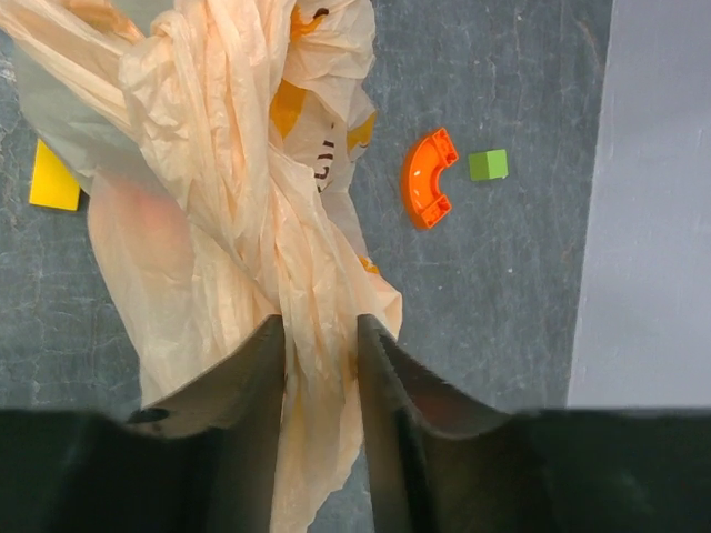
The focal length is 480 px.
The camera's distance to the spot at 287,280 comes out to 126mm.
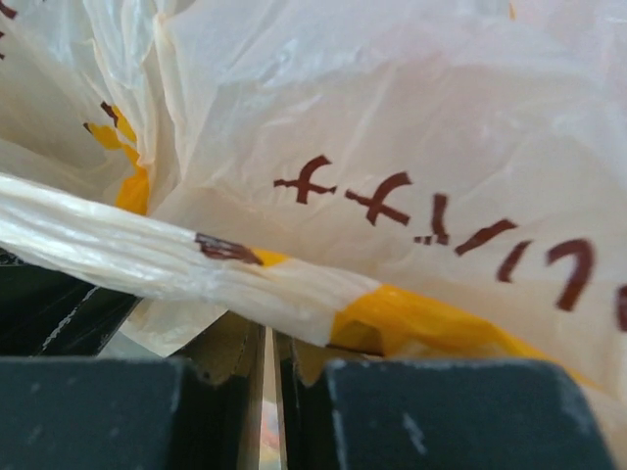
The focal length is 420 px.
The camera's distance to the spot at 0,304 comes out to 100mm.
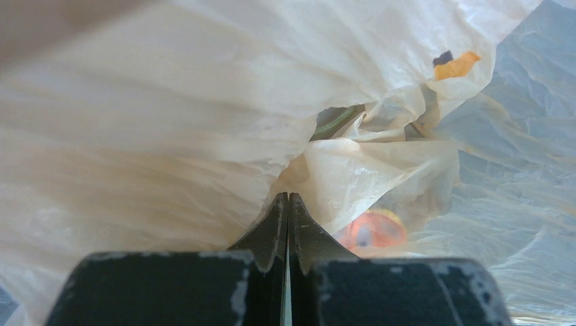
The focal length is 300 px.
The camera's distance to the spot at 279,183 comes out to 152mm.
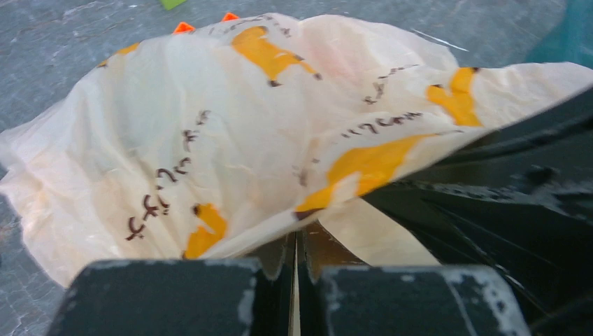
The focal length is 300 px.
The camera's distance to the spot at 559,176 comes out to 66mm.
